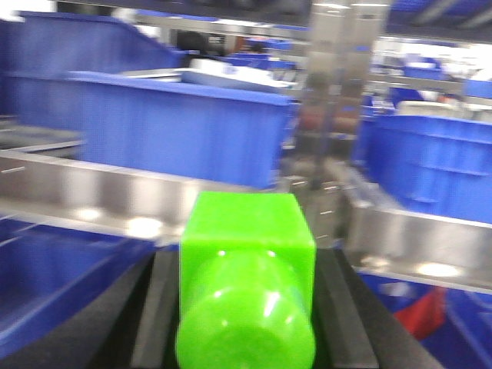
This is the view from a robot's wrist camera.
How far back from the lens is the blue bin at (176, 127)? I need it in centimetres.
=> 61.0 centimetres or so.
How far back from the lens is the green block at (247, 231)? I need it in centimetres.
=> 9.1 centimetres or so.
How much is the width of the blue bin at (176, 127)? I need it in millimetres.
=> My estimate is 147 millimetres.
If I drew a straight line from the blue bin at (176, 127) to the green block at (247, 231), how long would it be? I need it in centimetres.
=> About 53.5 centimetres, straight-line.
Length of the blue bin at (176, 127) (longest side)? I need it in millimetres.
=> About 341 millimetres.
